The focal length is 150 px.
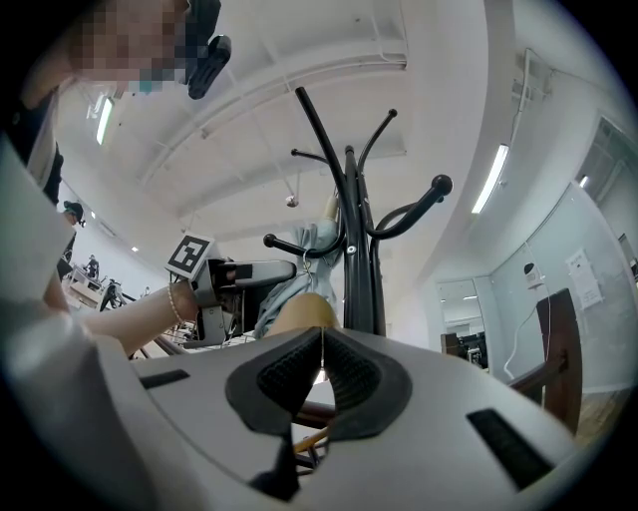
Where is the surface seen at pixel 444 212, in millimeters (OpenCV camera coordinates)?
(1149, -402, 1174)

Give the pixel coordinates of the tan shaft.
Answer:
(310,312)

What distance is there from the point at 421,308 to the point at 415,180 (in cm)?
235.4

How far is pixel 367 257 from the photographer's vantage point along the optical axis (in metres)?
0.180

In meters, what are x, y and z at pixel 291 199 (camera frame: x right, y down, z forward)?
(-0.425, -0.763, 1.983)

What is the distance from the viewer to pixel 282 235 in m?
3.909

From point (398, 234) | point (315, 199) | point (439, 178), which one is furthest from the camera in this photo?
point (315, 199)

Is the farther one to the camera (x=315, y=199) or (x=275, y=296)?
(x=315, y=199)

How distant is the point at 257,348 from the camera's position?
2.88 inches

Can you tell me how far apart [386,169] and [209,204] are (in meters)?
3.781

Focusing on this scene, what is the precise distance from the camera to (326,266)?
0.210 meters

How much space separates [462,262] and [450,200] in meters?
2.184

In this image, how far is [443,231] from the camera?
125.2 cm

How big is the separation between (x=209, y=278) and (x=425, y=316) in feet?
10.719

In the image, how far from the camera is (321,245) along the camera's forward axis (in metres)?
0.211

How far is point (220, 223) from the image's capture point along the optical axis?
3.571 m

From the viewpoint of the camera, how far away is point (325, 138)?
17.3 centimetres

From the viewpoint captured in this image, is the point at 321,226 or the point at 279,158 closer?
the point at 321,226
